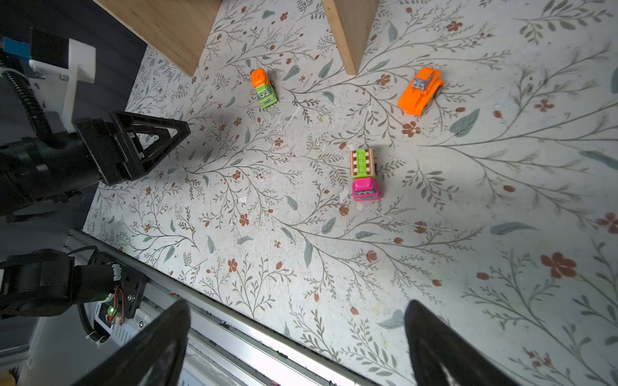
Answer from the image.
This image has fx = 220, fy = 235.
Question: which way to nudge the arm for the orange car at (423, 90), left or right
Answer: Right, no doubt.

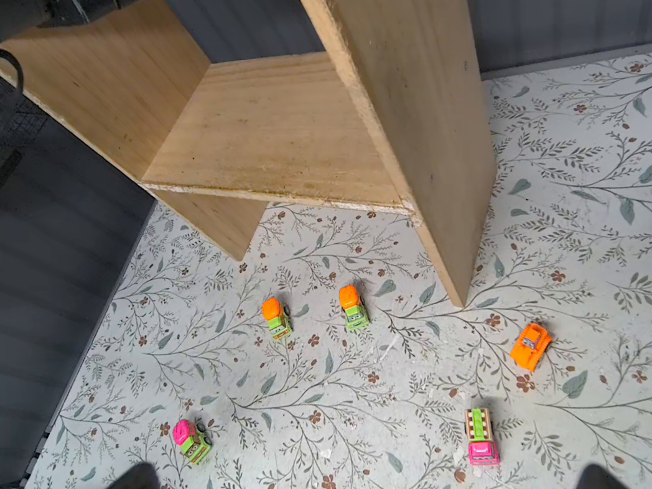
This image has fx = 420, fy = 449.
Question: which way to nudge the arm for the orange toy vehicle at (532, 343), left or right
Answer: Right, no doubt.

